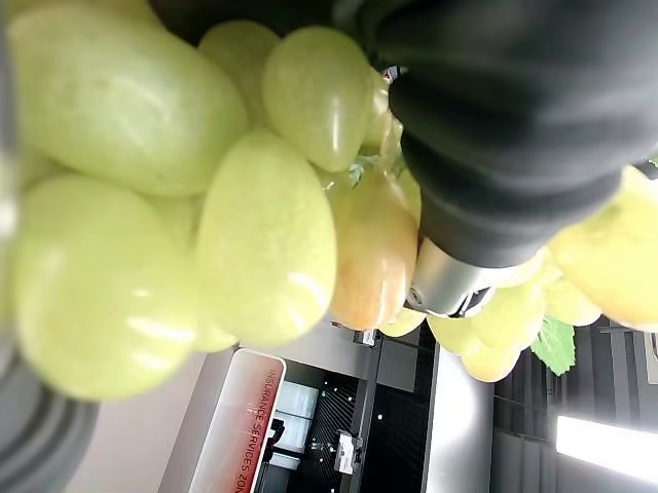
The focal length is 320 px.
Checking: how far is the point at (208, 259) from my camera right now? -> 2.6 in.
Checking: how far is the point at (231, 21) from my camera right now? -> 2.7 in.
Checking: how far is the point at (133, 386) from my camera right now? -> 2.4 in.
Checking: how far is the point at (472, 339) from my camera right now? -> 5.0 in.
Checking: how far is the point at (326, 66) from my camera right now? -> 2.6 in.
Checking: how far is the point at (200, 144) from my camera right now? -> 2.5 in.
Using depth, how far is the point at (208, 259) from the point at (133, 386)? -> 1.1 in.
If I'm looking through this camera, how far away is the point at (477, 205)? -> 2.4 in.
